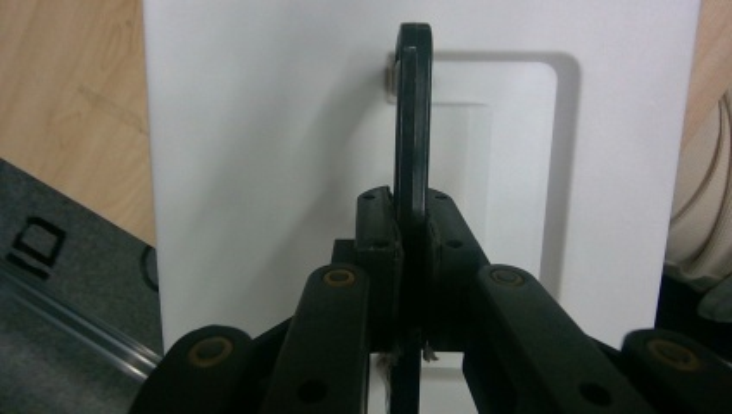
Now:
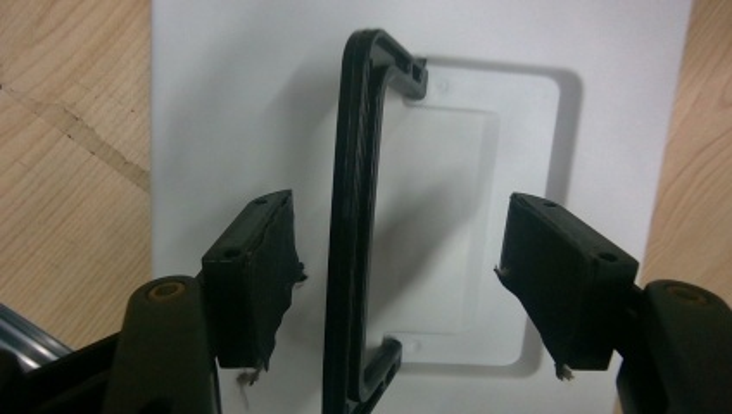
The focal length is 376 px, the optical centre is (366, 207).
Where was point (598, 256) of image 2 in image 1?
on the gripper
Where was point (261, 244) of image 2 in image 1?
on the gripper
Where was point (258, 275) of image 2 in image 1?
on the gripper
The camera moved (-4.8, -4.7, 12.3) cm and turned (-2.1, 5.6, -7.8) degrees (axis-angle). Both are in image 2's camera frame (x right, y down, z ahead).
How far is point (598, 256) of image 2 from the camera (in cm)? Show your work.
Same point in image 1: it moves with the camera, so can't triangulate
Estimated depth: about 7.0 cm
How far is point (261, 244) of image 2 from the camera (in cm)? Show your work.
Same point in image 1: it moves with the camera, so can't triangulate
Estimated depth: about 7.9 cm
